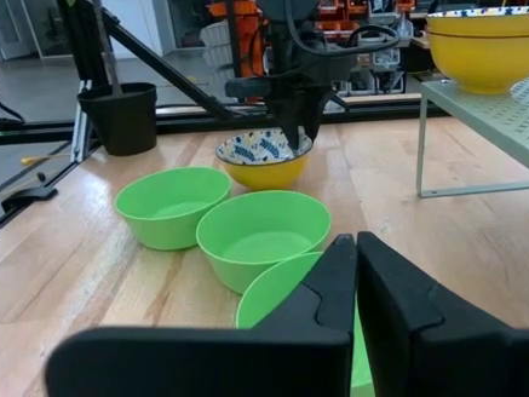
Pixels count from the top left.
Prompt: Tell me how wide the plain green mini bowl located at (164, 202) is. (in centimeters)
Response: 9.9 cm.

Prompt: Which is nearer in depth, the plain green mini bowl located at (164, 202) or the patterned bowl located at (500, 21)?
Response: The patterned bowl.

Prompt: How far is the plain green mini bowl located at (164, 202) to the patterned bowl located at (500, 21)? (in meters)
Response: 0.391 m.

